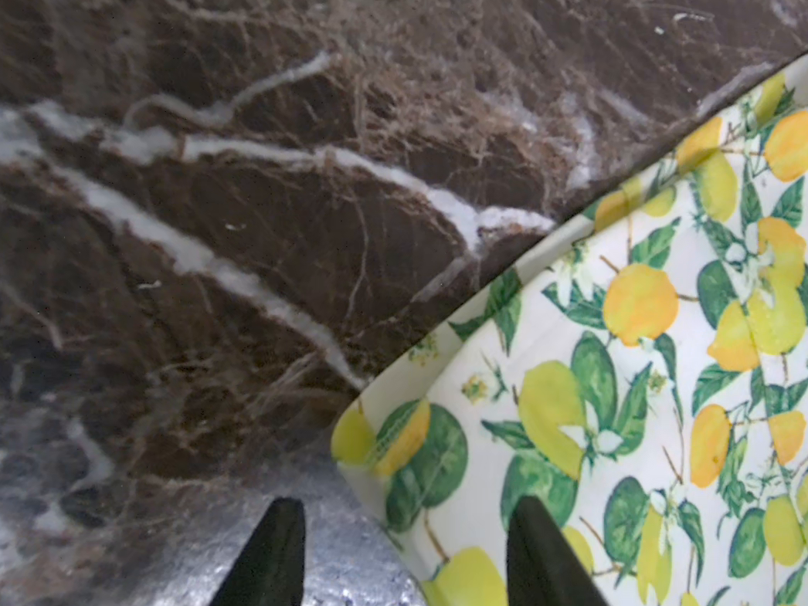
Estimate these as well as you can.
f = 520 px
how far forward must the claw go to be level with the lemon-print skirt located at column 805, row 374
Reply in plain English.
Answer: Looks like 6.8 cm.
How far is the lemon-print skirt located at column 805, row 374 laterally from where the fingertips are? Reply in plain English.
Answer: Maybe 12.9 cm to the right.
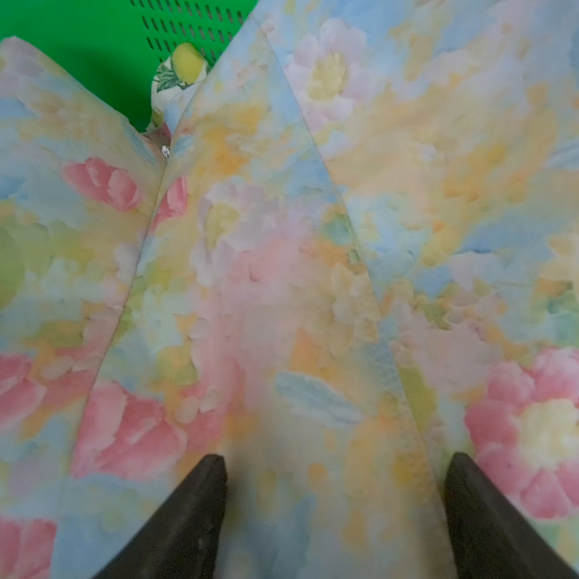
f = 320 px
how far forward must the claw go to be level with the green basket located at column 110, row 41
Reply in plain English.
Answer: Looks like 20.7 cm.
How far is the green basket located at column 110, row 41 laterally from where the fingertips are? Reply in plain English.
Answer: Maybe 15.2 cm to the left.
